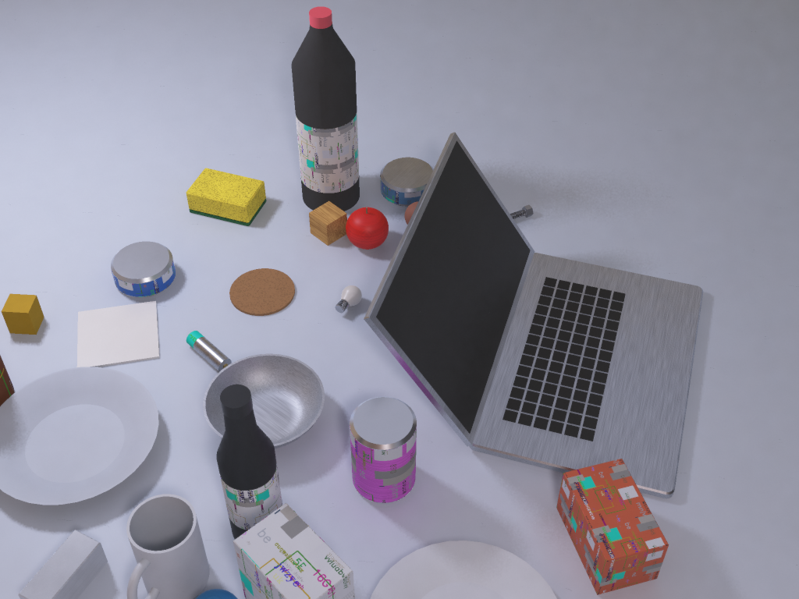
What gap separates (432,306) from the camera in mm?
1215

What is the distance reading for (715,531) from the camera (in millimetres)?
1145

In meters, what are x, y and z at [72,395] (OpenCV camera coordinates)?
(-0.409, 0.120, 1.272)

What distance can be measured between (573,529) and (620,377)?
0.803 feet

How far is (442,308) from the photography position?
1.232 meters

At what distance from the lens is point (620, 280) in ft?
4.642

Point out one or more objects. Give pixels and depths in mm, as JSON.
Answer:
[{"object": "bulb", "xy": [349, 298], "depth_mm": 1375}, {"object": "coaster", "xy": [262, 292], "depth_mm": 1409}]

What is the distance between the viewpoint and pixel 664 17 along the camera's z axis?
194.4 centimetres

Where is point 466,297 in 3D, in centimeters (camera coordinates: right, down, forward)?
(8.4, -0.2, 128.0)

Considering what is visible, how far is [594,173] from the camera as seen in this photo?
5.261 feet

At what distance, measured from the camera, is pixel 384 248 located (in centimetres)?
147.9

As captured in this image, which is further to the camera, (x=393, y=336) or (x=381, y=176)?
(x=381, y=176)

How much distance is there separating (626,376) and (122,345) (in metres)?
0.656

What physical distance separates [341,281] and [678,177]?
571mm

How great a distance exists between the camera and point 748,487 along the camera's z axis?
46.73 inches

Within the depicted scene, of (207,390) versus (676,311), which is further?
(676,311)

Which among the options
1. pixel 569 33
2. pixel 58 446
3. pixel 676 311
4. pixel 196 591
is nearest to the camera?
pixel 196 591

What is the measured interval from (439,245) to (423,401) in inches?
7.75
